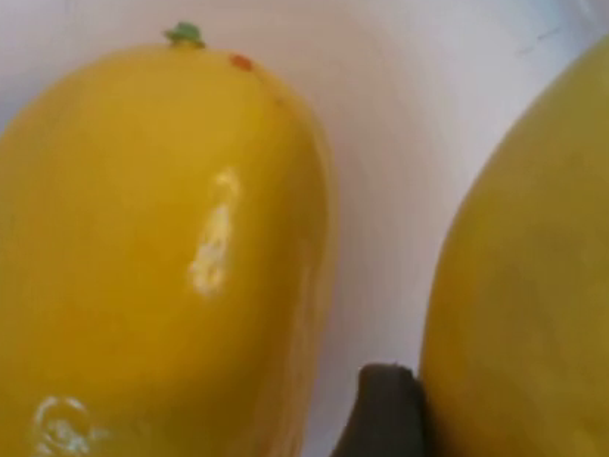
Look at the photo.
Input: How far is point (316, 453) beyond point (515, 391) as seen from the camera? (in millimetres) A rough figure will do.
Output: approximately 109 mm
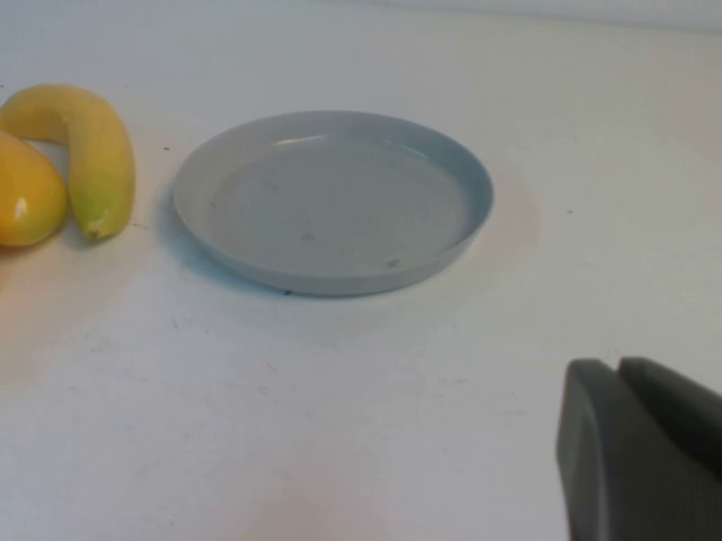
Input: How far is point (241, 256) beyond point (93, 408) as seen from the camera? (in millimetres) A rough figure will do.
Output: approximately 82 mm
